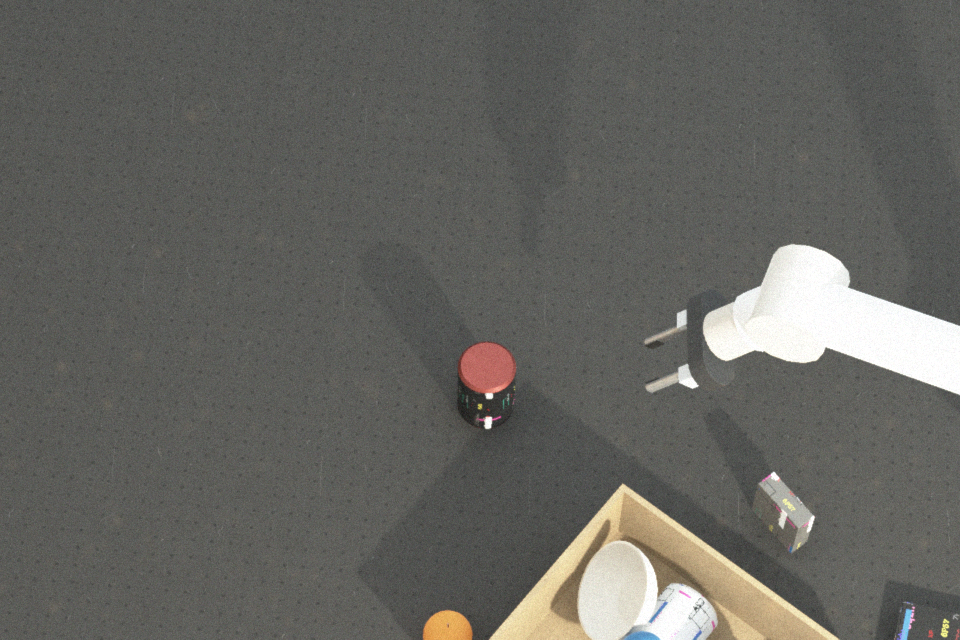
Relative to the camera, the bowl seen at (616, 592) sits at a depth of 329 centimeters.
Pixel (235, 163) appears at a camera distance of 363 centimeters.
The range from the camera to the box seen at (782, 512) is 331 centimeters.
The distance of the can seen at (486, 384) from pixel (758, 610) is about 44 centimeters.
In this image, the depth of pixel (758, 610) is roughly 326 centimeters.
